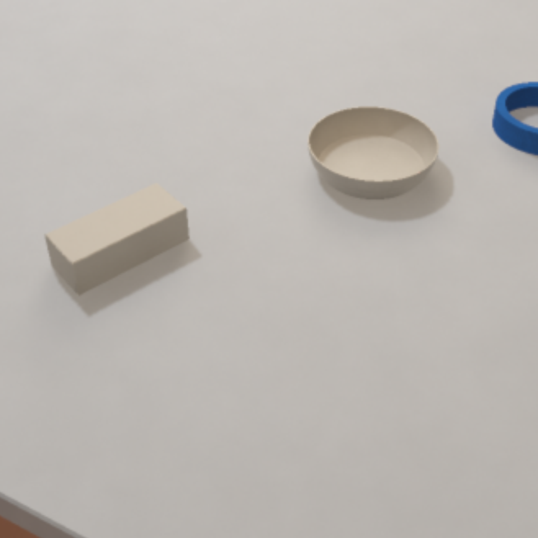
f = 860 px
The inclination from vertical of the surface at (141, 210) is 90 deg.
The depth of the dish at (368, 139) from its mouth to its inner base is 2.5 cm.
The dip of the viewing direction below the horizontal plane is 43 deg.
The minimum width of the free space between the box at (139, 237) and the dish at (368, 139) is 12.7 cm.
